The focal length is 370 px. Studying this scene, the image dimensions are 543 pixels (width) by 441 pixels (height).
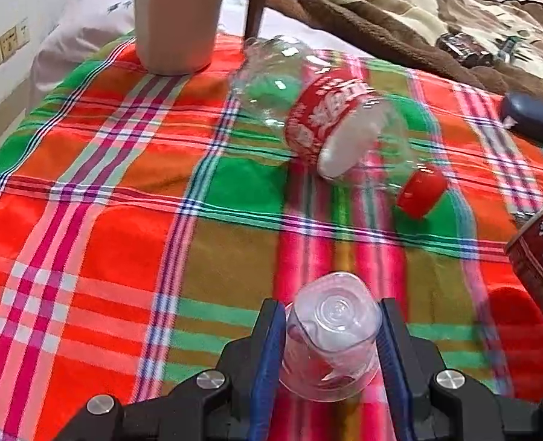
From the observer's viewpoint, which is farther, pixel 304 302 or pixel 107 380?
pixel 107 380

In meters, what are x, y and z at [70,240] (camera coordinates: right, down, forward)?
(-0.103, 0.010, 0.170)

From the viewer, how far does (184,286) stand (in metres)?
0.16

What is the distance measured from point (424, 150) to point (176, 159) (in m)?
0.17

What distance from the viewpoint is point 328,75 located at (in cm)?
19.5

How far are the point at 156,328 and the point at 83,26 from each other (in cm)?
50.0

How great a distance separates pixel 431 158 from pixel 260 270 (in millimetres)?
157

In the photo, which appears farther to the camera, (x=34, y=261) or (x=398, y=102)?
(x=398, y=102)

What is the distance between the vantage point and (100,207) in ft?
0.61

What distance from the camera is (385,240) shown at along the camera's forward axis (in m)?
0.19

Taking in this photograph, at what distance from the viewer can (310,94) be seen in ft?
0.63

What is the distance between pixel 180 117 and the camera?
0.821ft

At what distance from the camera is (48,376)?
0.13 metres

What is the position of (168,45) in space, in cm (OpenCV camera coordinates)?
(-8.8, -13.9, 27.0)

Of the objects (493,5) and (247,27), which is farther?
(493,5)

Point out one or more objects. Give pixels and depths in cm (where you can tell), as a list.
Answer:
- plaid cloth (107,272): 16.2 cm
- clear plastic cup (330,344)
- empty bottle (330,115): 18.6 cm

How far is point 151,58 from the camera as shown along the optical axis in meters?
0.28

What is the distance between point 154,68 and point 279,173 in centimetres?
16.3
